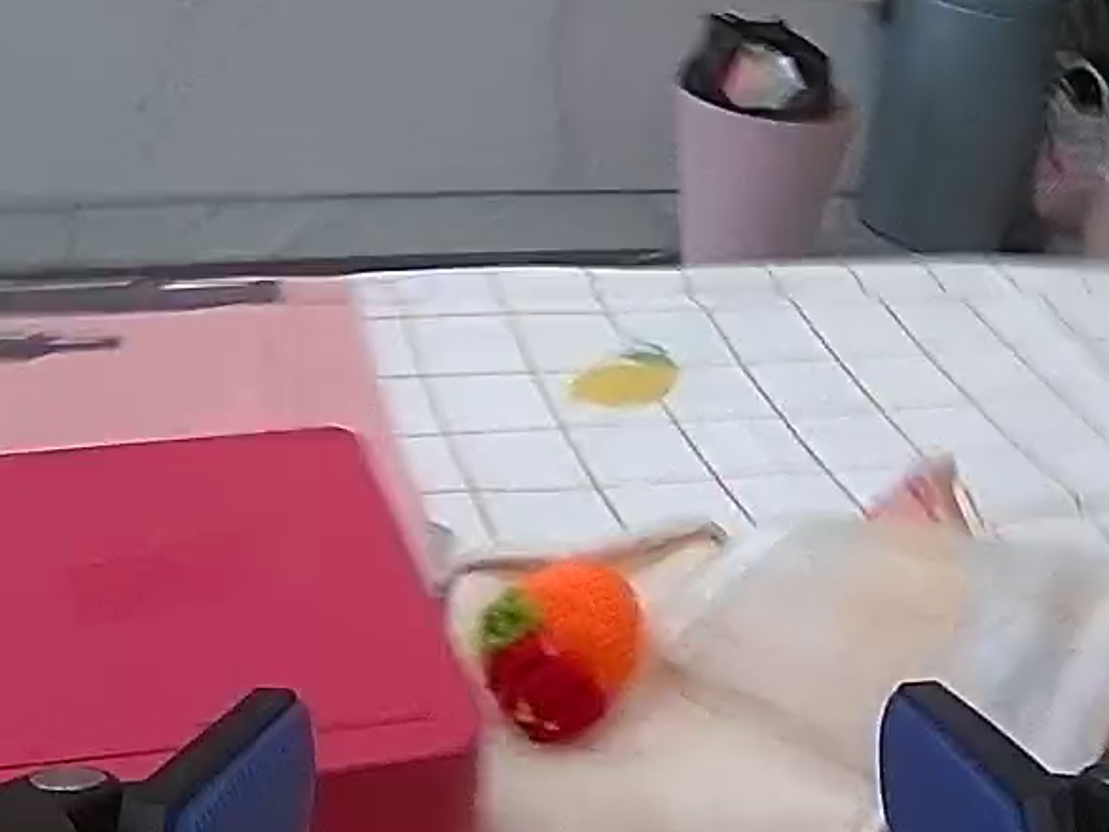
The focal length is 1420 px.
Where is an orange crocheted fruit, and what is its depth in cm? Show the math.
Pixel: (584, 603)
Edges: (545, 567), (640, 662)
Span in the image = √((640 - 545)² + (662 - 567)²) = 134 px
Real span ≈ 3.8 cm
Depth = focal length × real span / span in the image = 1420 × 3.8 / 134 = 40.3 cm
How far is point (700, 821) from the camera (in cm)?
35.5
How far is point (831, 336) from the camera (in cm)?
65.5
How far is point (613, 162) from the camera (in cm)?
184.9
